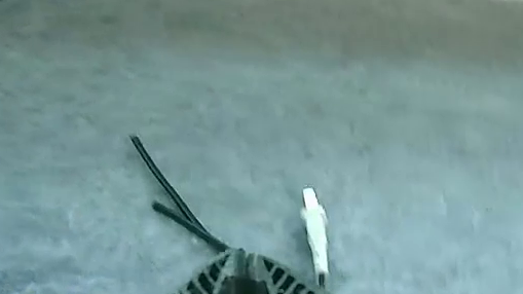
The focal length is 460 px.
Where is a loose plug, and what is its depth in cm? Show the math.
Pixel: (312, 223)
Edges: (307, 187), (327, 274)
Size in the image = sqrt((327 - 307)**2 + (274 - 187)**2) = 89 px
True size ~ 5.7 cm
Depth = focal length * true size / size in the image = 460 * 5.7 / 89 = 29.5 cm
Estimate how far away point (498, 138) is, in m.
0.352
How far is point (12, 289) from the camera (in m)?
0.243
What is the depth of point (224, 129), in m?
0.324
